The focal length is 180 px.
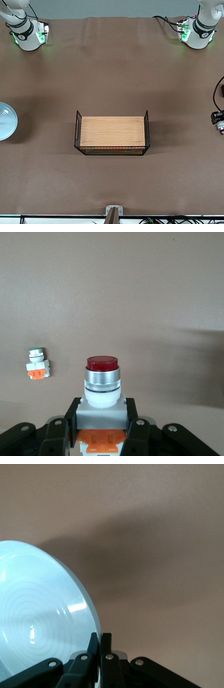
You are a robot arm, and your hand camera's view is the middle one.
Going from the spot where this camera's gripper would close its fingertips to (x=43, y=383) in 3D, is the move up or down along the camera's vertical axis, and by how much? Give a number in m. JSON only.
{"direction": "down", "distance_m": 0.023}

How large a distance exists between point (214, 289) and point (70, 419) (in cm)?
39.2

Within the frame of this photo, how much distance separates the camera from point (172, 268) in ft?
1.226

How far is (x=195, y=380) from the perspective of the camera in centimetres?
40.3

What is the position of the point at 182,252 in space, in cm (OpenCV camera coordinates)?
(14.7, -18.8, 37.0)

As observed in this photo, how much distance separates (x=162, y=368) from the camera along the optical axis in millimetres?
398

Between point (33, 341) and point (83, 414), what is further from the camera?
point (33, 341)

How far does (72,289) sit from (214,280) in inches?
11.77

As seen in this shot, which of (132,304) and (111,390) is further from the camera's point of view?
(132,304)

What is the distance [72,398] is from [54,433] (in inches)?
12.48

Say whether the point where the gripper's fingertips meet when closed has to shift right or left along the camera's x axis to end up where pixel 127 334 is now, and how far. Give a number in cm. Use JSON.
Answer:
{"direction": "right", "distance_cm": 4.2}

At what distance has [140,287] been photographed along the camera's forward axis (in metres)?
0.378

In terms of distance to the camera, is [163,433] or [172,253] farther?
[172,253]

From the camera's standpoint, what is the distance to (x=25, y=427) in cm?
10.8

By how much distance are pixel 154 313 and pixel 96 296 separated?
0.418 ft

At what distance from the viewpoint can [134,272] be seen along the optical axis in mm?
374

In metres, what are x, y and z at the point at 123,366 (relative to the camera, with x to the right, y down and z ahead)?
(0.025, 0.050, 0.397)

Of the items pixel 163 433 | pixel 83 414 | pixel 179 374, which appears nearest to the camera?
pixel 163 433

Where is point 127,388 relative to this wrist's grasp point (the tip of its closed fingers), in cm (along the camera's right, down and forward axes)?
(4.2, 3.4, 23.9)

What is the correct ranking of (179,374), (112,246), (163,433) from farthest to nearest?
(179,374) → (112,246) → (163,433)

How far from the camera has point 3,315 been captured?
0.381 meters

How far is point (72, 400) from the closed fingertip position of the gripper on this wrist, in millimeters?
262

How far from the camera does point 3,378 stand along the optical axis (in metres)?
0.397

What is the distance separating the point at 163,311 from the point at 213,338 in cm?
12.7

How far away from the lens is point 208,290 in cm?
38.0

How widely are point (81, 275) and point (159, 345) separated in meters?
0.220

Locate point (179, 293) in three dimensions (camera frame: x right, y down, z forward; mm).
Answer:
(144, -106, 380)
